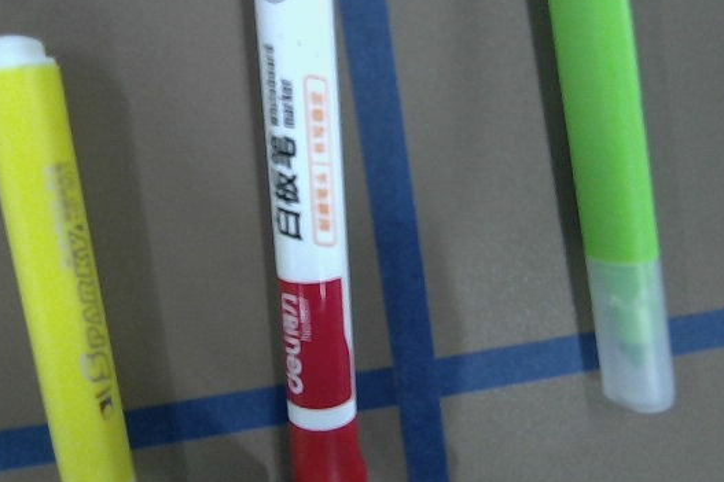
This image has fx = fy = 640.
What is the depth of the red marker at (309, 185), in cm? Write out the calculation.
True size ≈ 1.5 cm
Edges: (270, 188), (342, 183)
Size in pixels = √((342 - 270)² + (188 - 183)²) = 72 px
Depth = focal length · true size / size in pixels = 640 · 1.5 / 72 = 13.3 cm
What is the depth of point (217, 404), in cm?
15.0
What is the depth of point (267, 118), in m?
0.129
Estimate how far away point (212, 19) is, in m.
0.135
